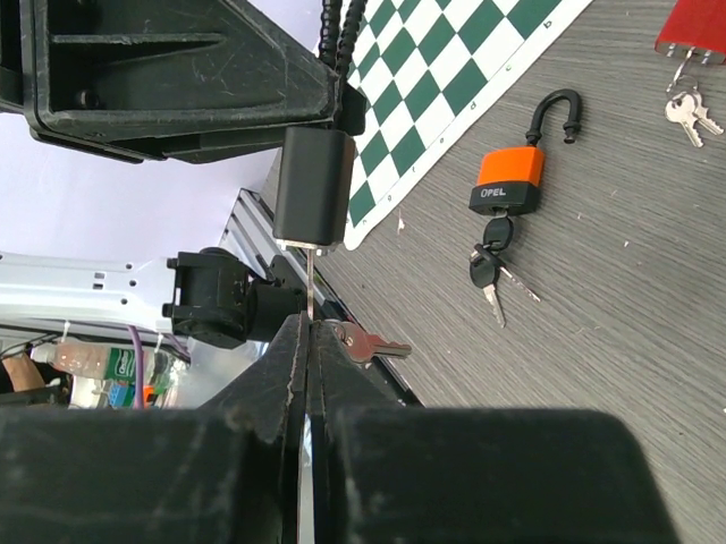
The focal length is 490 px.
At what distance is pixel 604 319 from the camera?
289 mm

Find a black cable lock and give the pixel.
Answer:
(313, 187)

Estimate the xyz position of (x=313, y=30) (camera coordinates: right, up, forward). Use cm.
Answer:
(-6.8, 33.0, 66.2)

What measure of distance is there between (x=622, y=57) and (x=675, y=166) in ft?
0.273

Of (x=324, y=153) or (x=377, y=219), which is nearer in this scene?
(x=324, y=153)

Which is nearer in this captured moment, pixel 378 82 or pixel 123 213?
pixel 378 82

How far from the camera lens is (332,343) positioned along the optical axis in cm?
11.7

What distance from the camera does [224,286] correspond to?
45.9 cm

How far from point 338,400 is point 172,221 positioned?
0.734 meters

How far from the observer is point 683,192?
270 mm

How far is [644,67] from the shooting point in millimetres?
300

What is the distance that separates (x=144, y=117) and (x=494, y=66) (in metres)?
0.332

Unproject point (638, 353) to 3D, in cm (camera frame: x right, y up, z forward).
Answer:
(14.5, -4.3, 27.2)

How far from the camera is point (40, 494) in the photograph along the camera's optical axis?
2.9 centimetres

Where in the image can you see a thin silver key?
[311,285]

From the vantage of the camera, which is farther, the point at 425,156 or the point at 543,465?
the point at 425,156

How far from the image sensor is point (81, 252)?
0.697m

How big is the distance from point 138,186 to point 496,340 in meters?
0.573

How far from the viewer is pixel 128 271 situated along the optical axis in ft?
1.426
